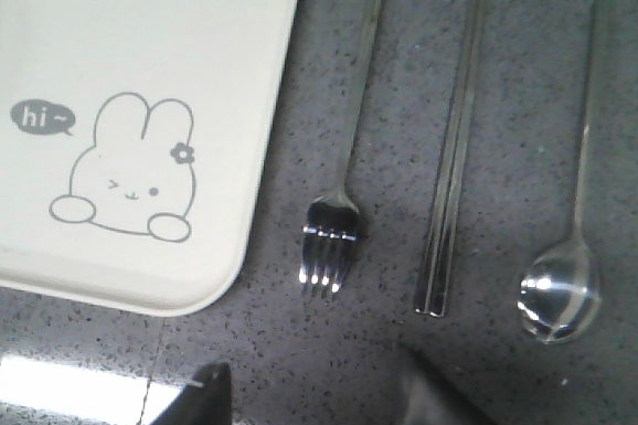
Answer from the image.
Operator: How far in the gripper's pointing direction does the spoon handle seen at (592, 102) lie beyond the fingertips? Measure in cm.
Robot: Approximately 18.5 cm
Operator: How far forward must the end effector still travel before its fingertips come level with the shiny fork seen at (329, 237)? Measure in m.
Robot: Approximately 0.143 m
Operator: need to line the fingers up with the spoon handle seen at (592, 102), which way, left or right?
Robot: Right
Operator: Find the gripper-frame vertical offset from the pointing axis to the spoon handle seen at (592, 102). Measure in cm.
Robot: Up: 4.5 cm
